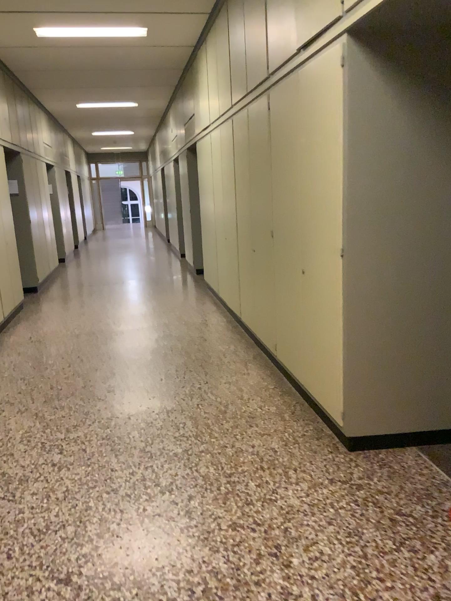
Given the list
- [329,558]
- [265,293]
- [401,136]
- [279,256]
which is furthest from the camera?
[265,293]

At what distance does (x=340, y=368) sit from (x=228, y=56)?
3325 millimetres

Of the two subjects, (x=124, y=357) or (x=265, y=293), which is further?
(x=124, y=357)

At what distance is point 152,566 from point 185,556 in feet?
0.46

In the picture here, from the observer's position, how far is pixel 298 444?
2.99 m

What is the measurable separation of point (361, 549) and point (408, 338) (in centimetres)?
112

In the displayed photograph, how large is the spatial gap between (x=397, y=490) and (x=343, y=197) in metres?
1.49

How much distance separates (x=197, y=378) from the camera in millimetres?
4094

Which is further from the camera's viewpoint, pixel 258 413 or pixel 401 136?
pixel 258 413

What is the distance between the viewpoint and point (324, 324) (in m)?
2.92

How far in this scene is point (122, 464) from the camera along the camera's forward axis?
9.41 feet

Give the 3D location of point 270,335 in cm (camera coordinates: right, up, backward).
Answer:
(38, -35, -420)

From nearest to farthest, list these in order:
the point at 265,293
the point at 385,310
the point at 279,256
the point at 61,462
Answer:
1. the point at 385,310
2. the point at 61,462
3. the point at 279,256
4. the point at 265,293

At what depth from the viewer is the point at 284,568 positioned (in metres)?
2.03

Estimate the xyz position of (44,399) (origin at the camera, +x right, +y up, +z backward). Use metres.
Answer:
(-1.37, -0.80, -3.83)

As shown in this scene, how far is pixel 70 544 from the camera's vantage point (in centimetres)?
223

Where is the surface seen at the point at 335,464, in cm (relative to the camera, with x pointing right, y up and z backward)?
(61, -93, -274)

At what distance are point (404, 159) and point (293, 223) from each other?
94 centimetres

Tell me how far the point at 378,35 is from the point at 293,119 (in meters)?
0.84

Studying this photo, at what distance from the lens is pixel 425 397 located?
2787 millimetres

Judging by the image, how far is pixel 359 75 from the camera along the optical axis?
2412 mm

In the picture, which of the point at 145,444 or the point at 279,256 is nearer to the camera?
the point at 145,444

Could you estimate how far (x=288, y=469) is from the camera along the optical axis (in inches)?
107
